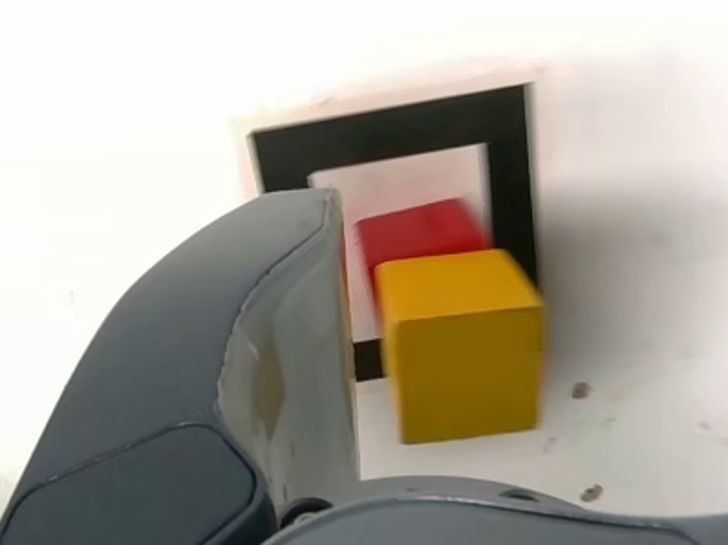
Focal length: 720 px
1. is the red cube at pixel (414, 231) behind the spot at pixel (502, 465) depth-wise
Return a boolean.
false
